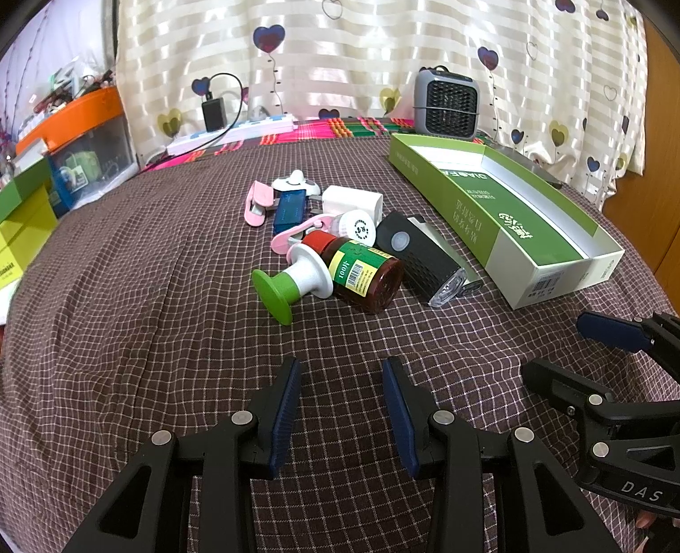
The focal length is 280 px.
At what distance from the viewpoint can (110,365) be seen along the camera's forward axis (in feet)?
0.371

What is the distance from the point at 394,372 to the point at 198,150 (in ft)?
1.676

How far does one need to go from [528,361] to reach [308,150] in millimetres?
352

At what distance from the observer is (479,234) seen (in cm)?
16.8

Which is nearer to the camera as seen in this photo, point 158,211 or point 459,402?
point 459,402

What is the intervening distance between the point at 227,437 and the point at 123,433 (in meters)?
0.081

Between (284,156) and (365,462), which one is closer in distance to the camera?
(365,462)

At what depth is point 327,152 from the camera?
0.345 metres

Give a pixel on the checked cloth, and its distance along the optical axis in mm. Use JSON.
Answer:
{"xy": [118, 326], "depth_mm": 136}

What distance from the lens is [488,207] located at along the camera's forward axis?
232 mm

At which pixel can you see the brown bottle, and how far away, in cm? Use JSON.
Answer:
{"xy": [363, 277], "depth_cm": 13.1}

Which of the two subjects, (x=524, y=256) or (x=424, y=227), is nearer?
(x=524, y=256)

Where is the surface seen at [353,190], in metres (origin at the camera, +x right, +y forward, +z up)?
(0.009, 0.185, 0.060)

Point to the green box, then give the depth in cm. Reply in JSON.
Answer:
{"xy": [559, 282], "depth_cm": 13.3}

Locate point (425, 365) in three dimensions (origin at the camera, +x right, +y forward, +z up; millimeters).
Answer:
(40, 119, -41)

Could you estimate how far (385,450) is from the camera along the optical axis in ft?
0.304

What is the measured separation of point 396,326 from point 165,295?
5.74 inches

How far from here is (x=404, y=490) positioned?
80 millimetres

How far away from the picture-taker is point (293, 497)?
0.257 feet

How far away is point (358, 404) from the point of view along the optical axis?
10.8cm
